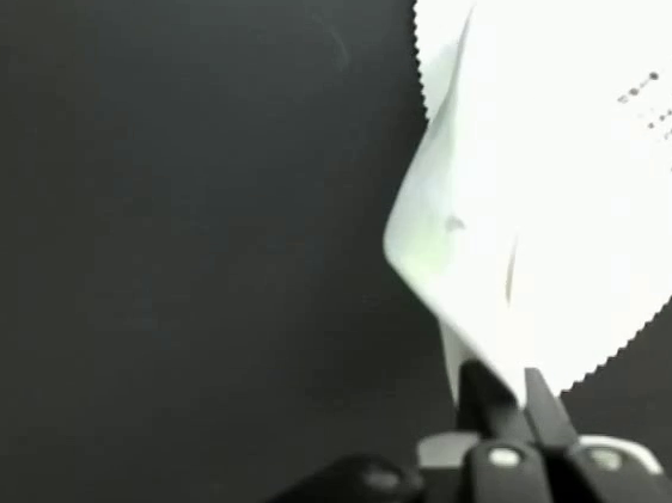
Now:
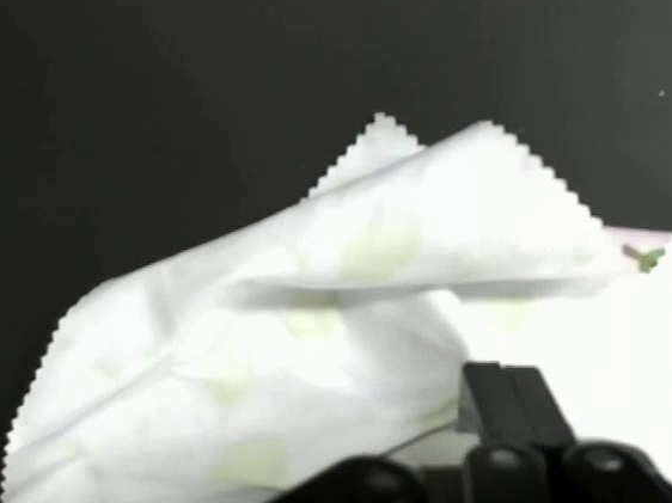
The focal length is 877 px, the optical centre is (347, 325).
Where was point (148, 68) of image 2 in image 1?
out of view
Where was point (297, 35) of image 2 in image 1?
out of view
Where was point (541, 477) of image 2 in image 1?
on the gripper
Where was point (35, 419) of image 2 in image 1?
out of view
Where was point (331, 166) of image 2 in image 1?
out of view
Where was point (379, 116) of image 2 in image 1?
out of view
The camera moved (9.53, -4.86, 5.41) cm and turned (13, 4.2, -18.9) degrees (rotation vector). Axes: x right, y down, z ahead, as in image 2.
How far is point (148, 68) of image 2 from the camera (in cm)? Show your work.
Match in image 1: out of view, so can't triangulate
Depth by eye ≈ 20.3 cm
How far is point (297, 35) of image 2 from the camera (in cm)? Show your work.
Match in image 1: out of view, so can't triangulate
Depth by eye ≈ 20.2 cm
